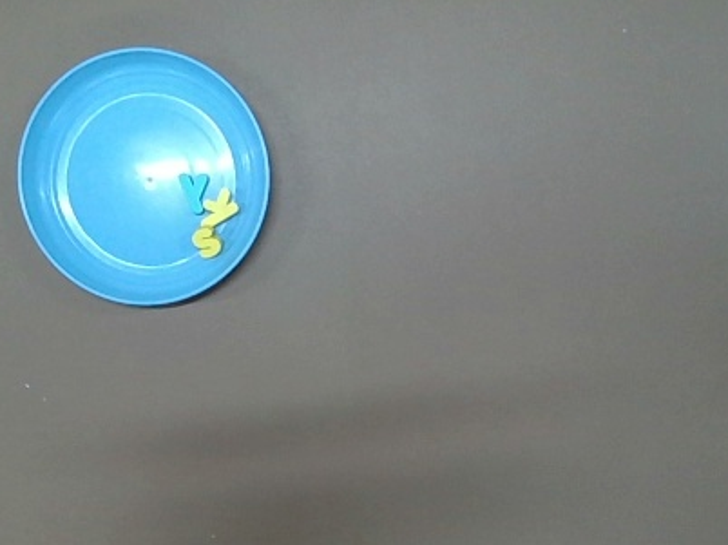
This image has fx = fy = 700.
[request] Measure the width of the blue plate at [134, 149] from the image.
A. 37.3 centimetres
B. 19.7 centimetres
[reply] B
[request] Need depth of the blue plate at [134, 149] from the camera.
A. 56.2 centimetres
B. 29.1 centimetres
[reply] A
